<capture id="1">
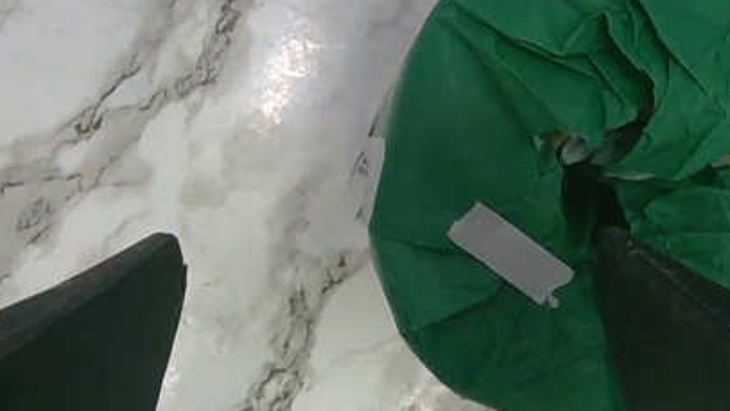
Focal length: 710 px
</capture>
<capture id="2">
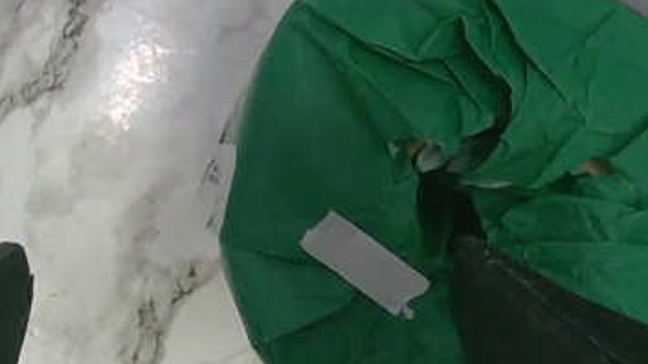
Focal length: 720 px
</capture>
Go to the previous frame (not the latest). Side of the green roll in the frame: right.
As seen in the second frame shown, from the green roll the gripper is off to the left.
